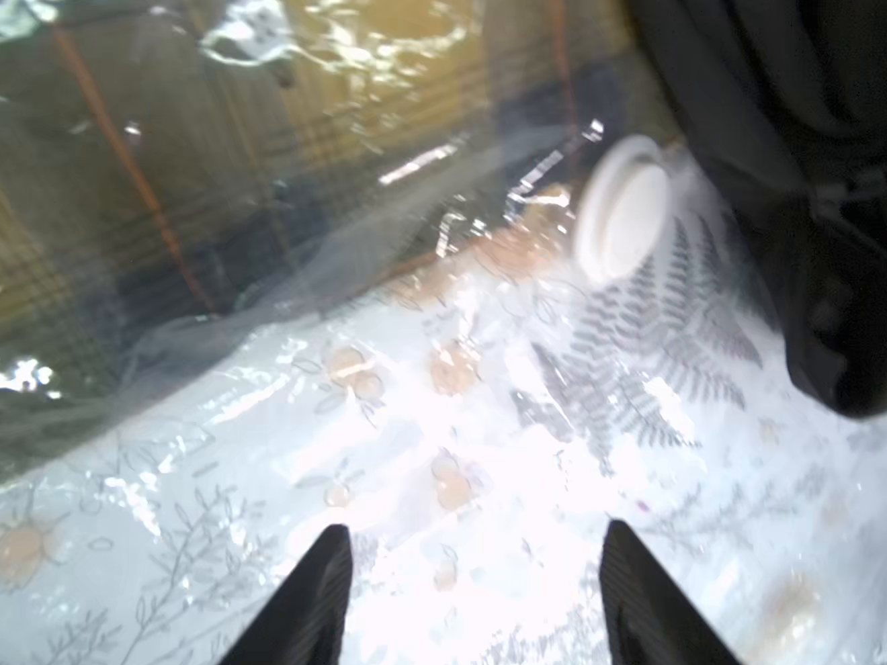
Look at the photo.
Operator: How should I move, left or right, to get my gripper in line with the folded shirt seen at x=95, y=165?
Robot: left
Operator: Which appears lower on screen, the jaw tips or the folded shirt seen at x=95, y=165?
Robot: the jaw tips
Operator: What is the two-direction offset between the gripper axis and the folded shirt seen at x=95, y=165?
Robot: left 86mm, up 64mm
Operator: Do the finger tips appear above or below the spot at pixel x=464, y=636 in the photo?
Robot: above
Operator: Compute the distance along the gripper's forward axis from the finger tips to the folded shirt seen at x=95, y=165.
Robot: about 43mm
